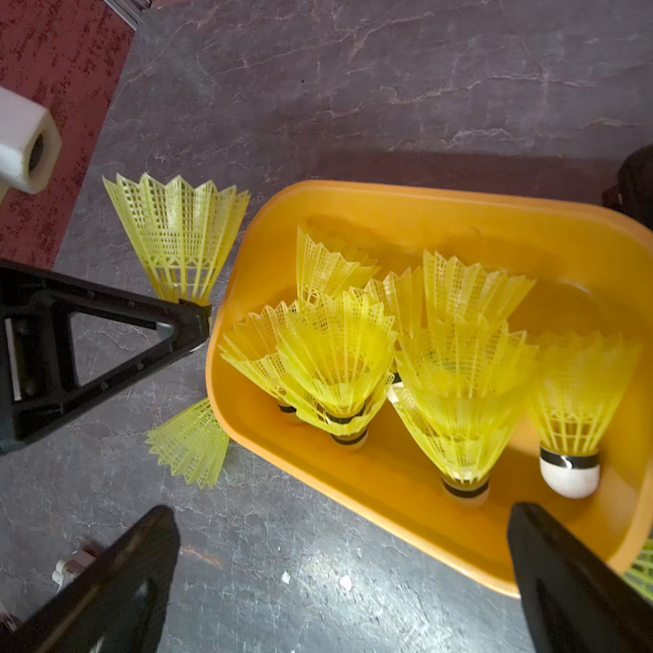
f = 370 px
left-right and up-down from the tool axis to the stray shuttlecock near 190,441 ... Left 0.11 m, down 0.11 m
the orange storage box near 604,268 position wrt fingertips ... Right 0.13 m, up 0.03 m, forward 0.11 m
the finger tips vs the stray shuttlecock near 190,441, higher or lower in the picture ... Lower
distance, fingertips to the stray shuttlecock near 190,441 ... 0.22 m
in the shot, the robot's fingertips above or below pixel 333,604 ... Above
